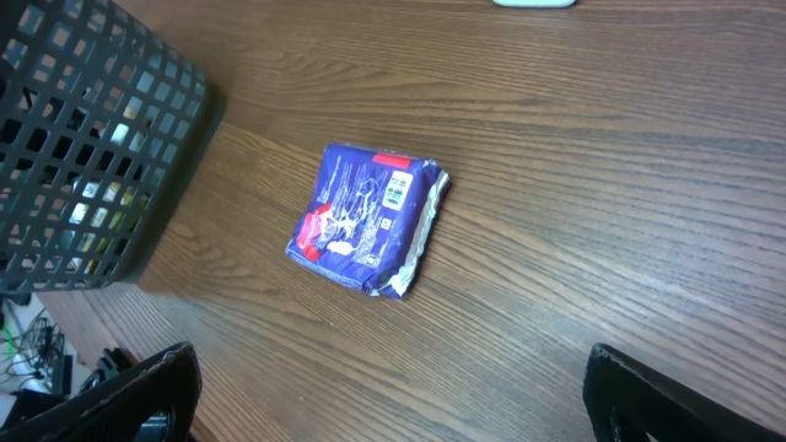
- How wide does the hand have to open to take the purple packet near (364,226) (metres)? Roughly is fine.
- 0.12 metres wide.
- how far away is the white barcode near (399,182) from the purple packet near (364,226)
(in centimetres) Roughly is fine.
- Estimated: 5 centimetres.
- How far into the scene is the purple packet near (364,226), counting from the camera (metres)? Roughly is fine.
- About 0.36 metres.
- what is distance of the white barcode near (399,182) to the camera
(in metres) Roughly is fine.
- That's 0.35 metres.
